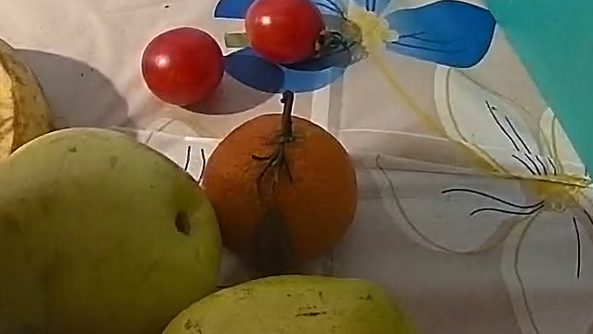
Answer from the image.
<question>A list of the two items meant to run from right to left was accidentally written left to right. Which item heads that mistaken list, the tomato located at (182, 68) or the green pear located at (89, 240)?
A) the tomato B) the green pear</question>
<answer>B</answer>
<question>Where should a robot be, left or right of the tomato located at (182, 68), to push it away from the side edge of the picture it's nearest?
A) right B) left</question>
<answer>B</answer>
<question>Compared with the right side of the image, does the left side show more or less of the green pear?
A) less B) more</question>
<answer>B</answer>
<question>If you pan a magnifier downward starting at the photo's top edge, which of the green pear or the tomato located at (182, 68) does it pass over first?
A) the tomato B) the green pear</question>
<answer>A</answer>
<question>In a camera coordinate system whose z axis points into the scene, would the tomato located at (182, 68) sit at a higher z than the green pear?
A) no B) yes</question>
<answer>B</answer>
